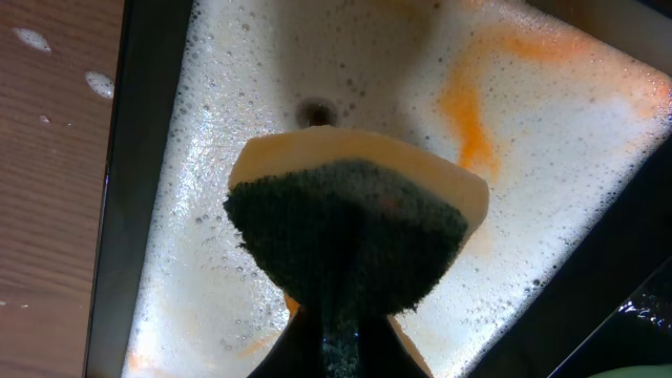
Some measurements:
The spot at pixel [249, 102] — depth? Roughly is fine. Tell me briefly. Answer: Roughly 12 centimeters from the viewpoint.
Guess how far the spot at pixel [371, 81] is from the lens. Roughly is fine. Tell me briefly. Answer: 12 centimeters or so.
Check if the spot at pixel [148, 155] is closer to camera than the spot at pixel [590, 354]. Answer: yep
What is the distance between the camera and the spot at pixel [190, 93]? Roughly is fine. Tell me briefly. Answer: It's about 12 centimeters away.
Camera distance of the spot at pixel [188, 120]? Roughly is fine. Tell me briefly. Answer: 13 centimeters, roughly.
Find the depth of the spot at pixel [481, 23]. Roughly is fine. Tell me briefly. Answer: 11 centimeters from the camera.
